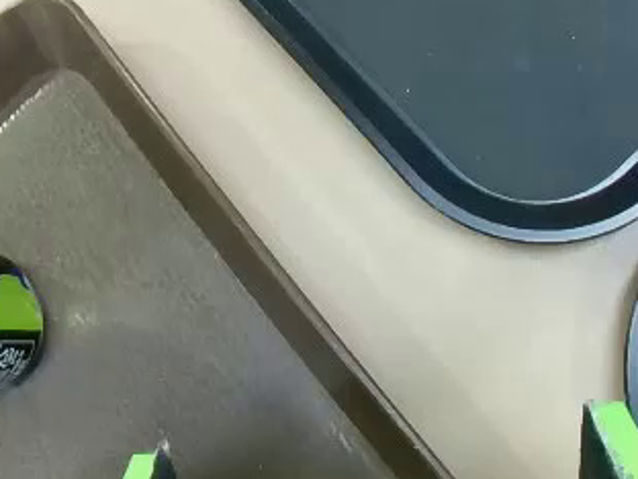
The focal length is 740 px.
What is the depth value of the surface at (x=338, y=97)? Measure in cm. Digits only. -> 25.0
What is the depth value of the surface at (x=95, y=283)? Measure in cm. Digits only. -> 26.4
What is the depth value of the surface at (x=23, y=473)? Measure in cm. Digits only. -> 26.3
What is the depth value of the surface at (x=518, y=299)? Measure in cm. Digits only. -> 23.6
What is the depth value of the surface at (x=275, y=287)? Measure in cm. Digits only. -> 24.8
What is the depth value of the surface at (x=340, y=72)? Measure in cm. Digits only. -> 25.4
